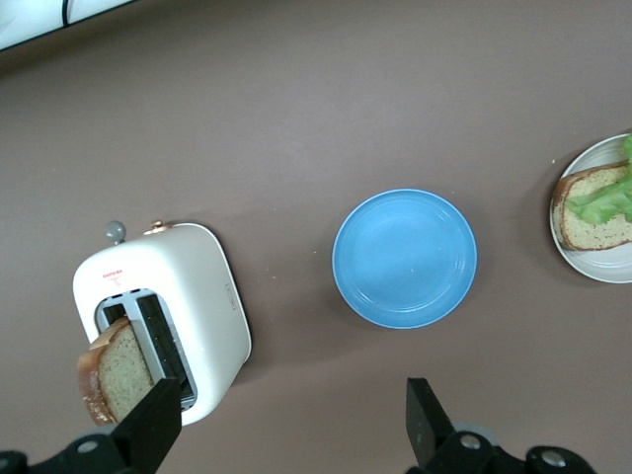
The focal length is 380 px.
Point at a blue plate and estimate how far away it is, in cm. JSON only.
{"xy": [404, 257], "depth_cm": 54.8}
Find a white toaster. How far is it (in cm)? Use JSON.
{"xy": [188, 286], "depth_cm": 43.0}
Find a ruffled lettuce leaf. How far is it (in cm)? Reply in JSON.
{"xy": [608, 198], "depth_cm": 48.2}
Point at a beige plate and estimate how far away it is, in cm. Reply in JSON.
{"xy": [603, 265], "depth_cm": 52.7}
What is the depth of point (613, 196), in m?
0.482
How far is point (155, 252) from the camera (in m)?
0.416
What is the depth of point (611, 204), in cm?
48.3
